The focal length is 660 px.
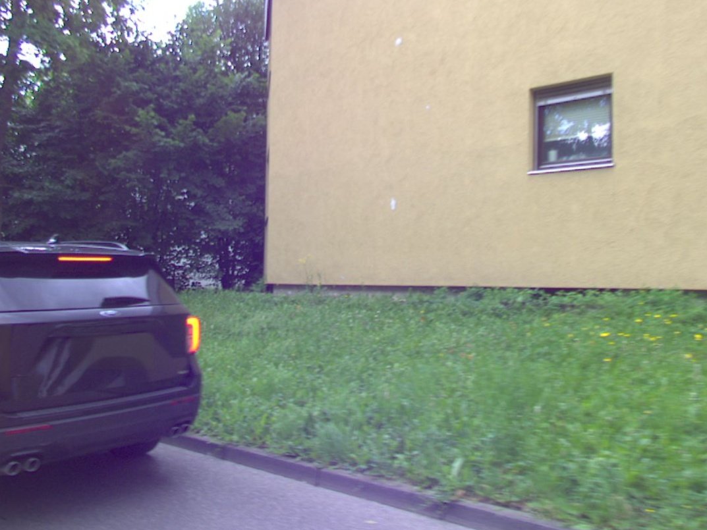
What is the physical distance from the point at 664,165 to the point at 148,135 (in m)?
9.06

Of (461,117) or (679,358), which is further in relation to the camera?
(461,117)

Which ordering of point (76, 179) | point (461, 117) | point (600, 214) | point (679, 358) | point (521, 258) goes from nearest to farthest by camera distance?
point (679, 358) < point (600, 214) < point (521, 258) < point (461, 117) < point (76, 179)

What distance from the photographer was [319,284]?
991 cm

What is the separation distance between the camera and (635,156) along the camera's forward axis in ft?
26.7

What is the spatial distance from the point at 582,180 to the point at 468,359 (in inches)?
131

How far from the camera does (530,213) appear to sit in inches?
350

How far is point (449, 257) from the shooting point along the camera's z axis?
379 inches

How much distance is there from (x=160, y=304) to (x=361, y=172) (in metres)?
6.79

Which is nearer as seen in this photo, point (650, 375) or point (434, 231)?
point (650, 375)

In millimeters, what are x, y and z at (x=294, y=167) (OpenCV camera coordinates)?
(-1049, -1667, 11533)

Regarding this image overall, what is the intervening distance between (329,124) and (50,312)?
8045 mm

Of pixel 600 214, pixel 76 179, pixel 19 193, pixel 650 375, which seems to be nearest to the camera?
pixel 650 375

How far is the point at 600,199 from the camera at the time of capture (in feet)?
27.4

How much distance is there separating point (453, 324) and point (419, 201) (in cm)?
236

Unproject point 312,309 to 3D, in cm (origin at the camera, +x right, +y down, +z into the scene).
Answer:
(-60, 62, 944)

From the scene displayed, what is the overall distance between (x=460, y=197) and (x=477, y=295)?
4.50ft

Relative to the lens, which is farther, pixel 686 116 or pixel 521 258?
pixel 521 258

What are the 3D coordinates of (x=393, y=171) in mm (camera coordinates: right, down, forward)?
(609, -1410, 10252)

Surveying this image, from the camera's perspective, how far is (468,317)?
8.36 meters

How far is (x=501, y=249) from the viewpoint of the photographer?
9.13m

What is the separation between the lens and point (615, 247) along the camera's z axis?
825 cm

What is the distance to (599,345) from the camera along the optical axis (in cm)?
629
